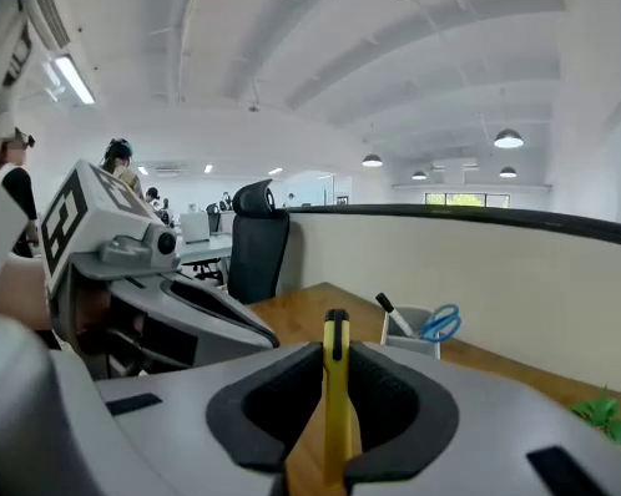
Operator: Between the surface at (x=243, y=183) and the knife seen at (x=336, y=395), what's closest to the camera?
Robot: The knife seen at (x=336, y=395) is nearer the lens.
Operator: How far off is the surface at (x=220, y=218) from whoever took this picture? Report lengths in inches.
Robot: Roughly 94.2 in from the viewpoint.
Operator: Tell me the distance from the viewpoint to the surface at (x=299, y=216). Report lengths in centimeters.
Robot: Maybe 83.8 cm.
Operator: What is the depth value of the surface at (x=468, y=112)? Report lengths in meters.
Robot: 2.741 m from the camera.
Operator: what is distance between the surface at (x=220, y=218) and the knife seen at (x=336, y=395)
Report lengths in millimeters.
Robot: They're about 2642 mm apart.
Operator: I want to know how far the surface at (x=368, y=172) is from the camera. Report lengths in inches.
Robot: The camera is 214.7 in from the surface at (x=368, y=172).
